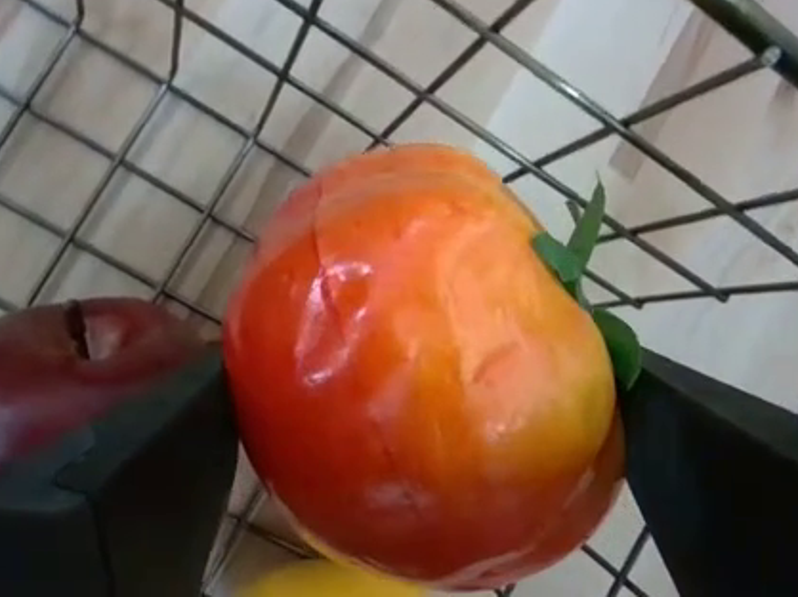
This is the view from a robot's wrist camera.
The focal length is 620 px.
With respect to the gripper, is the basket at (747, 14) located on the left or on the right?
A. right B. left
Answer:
A
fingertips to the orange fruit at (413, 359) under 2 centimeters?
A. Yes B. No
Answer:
B
